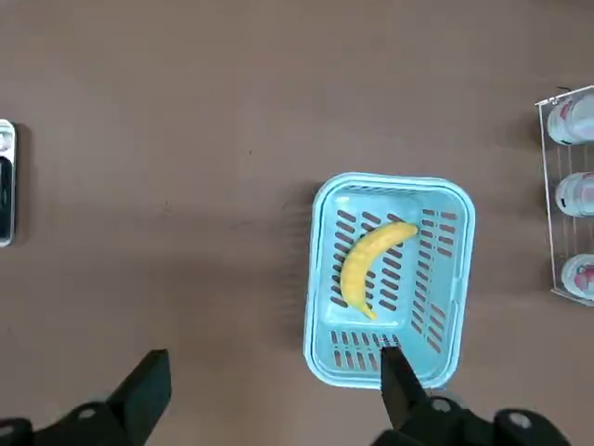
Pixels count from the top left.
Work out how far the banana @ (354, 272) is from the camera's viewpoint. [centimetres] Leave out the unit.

57.8

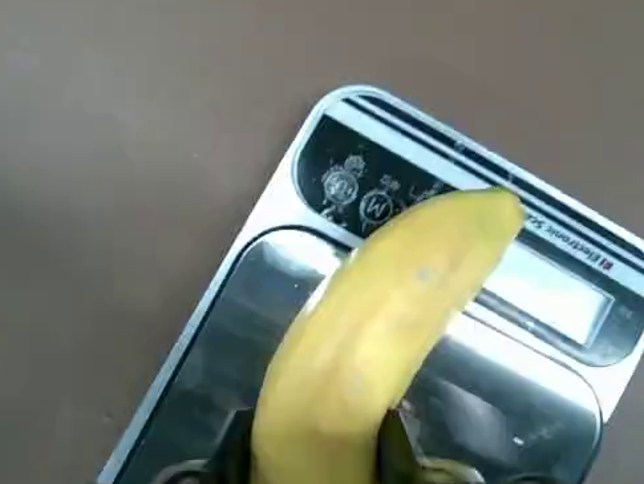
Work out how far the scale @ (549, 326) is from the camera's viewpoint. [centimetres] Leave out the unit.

18.2

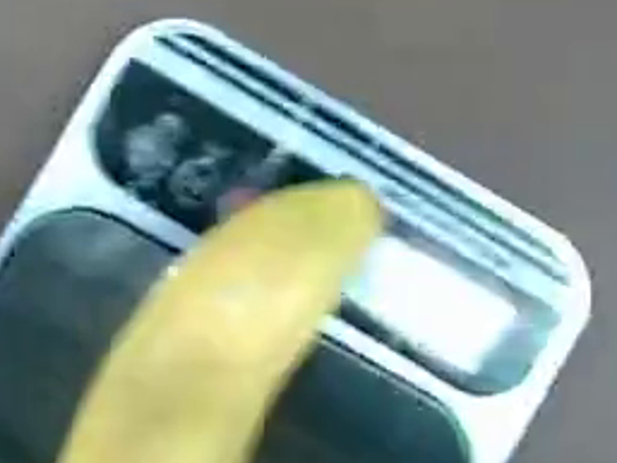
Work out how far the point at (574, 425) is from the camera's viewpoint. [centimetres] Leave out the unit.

28.3

